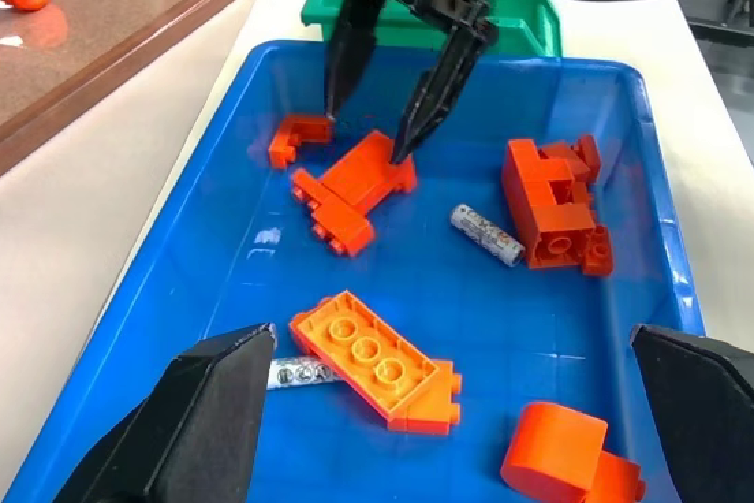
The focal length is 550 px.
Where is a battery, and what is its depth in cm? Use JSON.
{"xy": [482, 231], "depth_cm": 27.9}
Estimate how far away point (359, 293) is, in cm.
27.1
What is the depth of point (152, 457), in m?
0.061
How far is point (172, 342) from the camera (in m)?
0.229
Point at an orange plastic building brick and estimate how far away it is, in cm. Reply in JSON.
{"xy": [555, 450], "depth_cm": 19.2}
